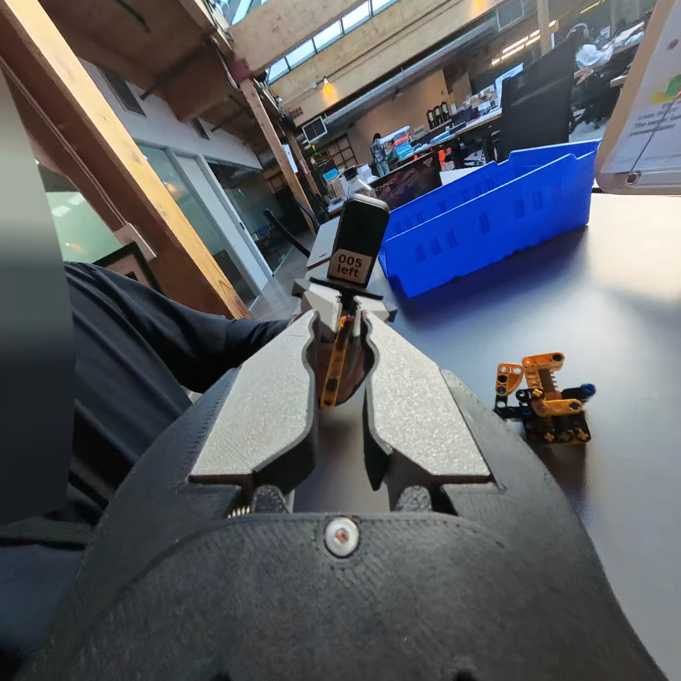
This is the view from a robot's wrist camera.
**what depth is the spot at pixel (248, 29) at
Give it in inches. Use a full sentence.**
In camera coordinates, the spot at pixel (248, 29) has a depth of 152 inches.

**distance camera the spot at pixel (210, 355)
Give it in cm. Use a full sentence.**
The camera is separated from the spot at pixel (210, 355) by 44 centimetres.

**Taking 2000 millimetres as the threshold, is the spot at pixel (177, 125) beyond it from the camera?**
Yes.

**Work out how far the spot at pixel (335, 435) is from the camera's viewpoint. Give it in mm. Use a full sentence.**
Measured from the camera, the spot at pixel (335, 435) is 284 millimetres away.

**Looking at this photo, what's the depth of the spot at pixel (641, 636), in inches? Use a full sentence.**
The estimated depth of the spot at pixel (641, 636) from the camera is 5 inches.

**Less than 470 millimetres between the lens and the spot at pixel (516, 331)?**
Yes.

